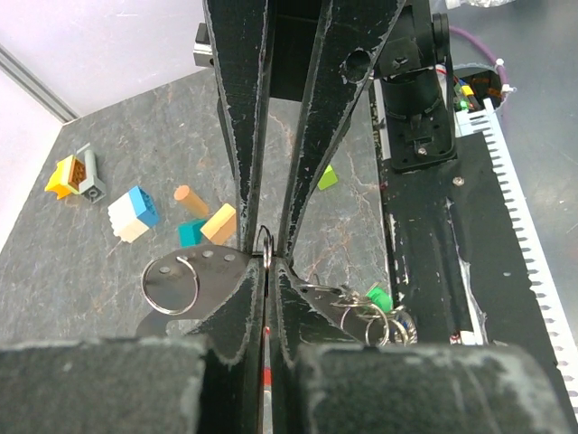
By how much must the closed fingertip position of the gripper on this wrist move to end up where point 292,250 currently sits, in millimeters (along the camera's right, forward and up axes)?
(9, 0, 7)

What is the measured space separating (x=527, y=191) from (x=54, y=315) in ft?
2.046

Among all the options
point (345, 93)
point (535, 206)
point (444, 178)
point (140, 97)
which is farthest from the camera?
point (140, 97)

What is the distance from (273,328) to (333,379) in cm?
5.6

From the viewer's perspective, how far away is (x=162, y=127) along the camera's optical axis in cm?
70.7

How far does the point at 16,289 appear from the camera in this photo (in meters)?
0.624

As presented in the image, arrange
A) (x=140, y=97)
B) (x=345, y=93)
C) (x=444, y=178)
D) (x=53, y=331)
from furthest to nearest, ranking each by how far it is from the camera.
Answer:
(x=140, y=97) > (x=53, y=331) > (x=444, y=178) > (x=345, y=93)

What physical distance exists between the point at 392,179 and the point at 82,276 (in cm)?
46.8

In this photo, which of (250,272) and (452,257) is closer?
(250,272)

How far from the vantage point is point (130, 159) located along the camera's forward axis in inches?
27.37

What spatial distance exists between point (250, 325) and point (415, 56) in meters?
0.375

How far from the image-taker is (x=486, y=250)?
37.1 cm

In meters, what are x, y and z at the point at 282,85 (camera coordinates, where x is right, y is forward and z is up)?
(-0.003, 0.169, 0.057)

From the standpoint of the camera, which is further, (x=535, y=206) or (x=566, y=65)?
(x=566, y=65)

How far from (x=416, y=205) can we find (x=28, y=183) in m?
0.782

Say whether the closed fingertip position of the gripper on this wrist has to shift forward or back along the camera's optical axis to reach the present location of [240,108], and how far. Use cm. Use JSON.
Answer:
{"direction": "back", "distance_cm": 2.4}

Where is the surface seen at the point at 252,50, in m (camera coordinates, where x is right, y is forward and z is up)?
(-0.011, 0.117, 0.050)

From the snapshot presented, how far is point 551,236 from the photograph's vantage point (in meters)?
0.356

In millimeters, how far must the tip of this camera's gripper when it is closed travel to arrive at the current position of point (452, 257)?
285

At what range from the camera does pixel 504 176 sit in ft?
1.323

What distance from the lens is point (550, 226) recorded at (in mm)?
361

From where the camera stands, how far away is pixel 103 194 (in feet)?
2.182

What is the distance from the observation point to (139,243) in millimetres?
565

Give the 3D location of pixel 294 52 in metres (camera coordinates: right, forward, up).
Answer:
(0.002, 0.150, 0.063)

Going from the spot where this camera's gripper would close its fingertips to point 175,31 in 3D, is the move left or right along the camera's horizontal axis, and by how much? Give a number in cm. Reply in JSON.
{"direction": "left", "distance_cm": 21.0}

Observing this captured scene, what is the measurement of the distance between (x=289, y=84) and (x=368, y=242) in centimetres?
28.3
